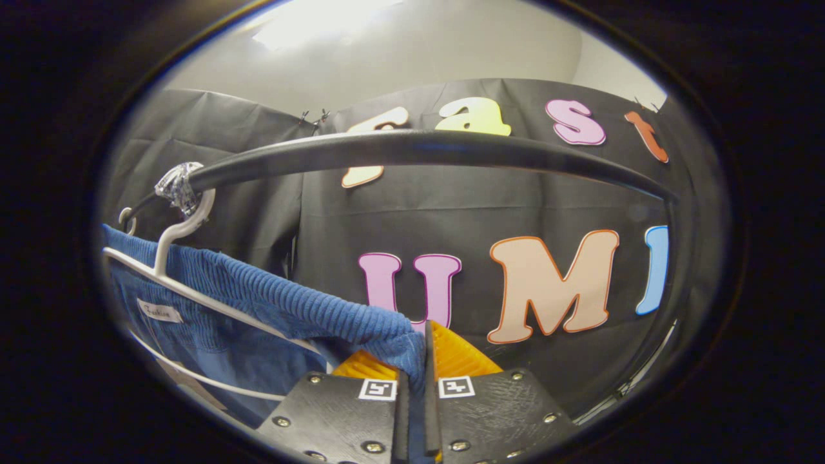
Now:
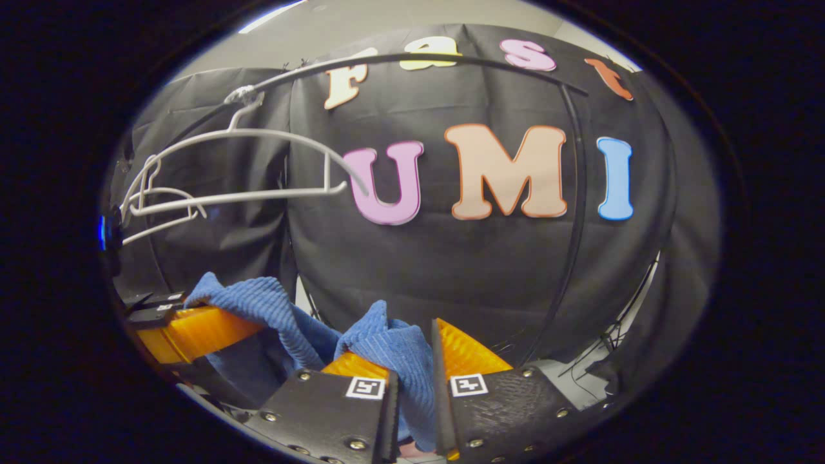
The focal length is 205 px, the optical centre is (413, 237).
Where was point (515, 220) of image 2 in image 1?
[554, 336]
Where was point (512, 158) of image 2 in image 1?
[563, 276]
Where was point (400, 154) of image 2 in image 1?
[431, 270]
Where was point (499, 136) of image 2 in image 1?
[551, 248]
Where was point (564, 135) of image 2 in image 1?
[618, 237]
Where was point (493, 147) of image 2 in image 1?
[544, 266]
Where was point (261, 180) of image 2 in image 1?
[264, 259]
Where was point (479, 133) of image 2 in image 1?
[530, 248]
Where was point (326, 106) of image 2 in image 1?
[344, 183]
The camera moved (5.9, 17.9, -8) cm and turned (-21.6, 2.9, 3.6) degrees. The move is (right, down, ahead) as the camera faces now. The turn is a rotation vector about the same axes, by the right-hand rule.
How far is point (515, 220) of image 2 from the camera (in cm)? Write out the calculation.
In image 1: (554, 336)
Lens distortion: too large to triangulate
Depth ≈ 55.3 cm
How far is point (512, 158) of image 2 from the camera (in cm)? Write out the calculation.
In image 1: (563, 276)
Lens distortion: too large to triangulate
Depth ≈ 48.6 cm
